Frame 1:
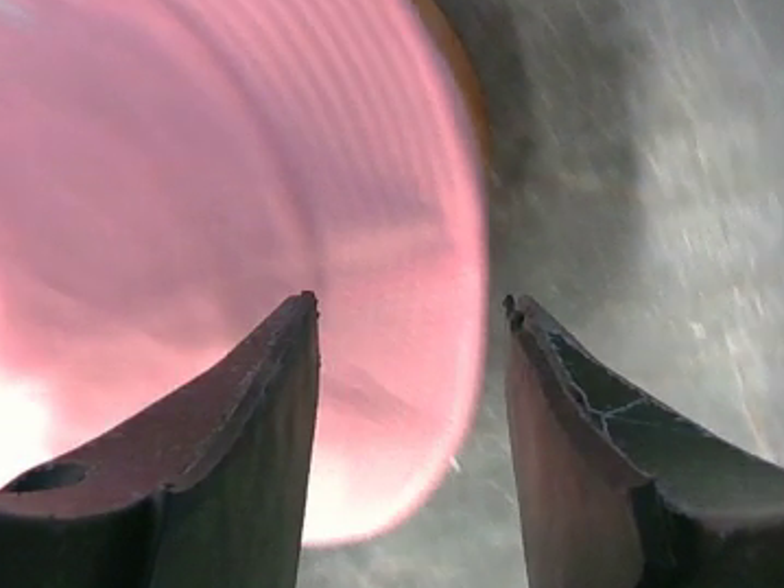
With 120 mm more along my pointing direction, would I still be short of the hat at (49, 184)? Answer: no
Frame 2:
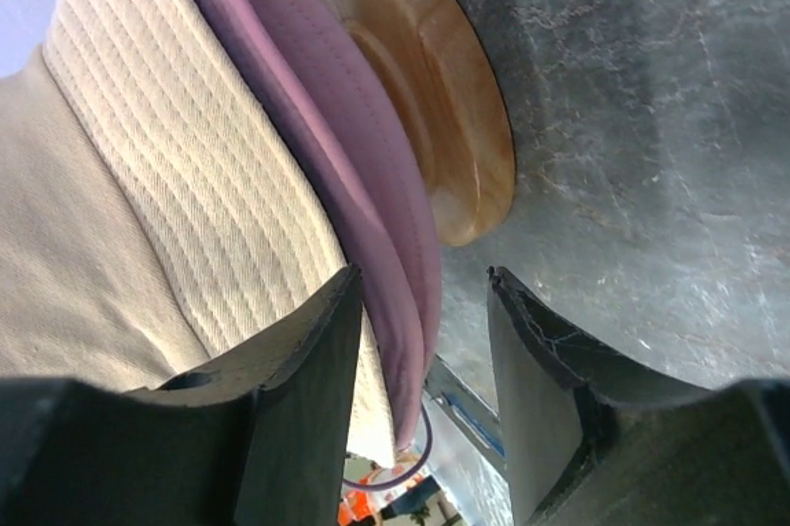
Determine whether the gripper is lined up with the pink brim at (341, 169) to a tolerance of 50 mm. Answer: yes
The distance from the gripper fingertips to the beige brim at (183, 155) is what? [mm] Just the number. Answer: 80
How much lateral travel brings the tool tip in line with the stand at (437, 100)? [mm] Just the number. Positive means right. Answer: +5
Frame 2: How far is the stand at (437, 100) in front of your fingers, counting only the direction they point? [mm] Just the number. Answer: 96
